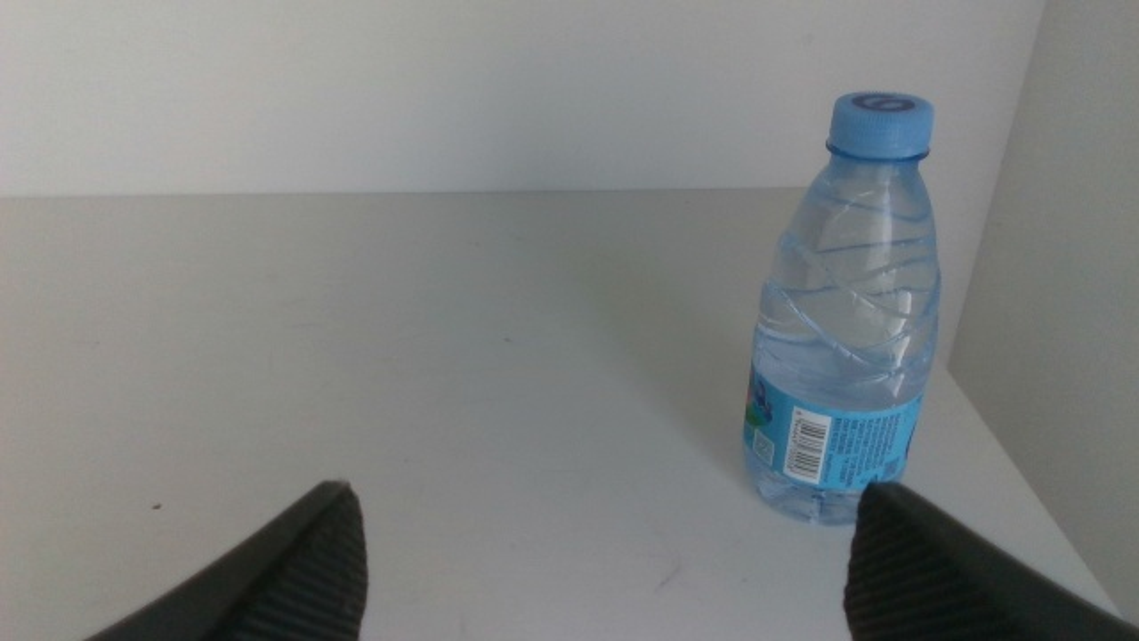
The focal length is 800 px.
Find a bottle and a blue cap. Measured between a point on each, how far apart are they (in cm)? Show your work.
Bottle: pixel (851, 287), depth ≈ 27.0 cm
Blue cap: pixel (880, 121), depth ≈ 24.6 cm
Difference in the image plane ≈ 4.9 cm
Depth difference = 27.0 - 24.6 = 2.4 cm
Distance = √(difference in the image plane² + depth difference²) = √(4.9² + 2.4²) = 5.5 cm
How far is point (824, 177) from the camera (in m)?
0.272
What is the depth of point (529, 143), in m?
0.608
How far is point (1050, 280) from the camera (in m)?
0.553
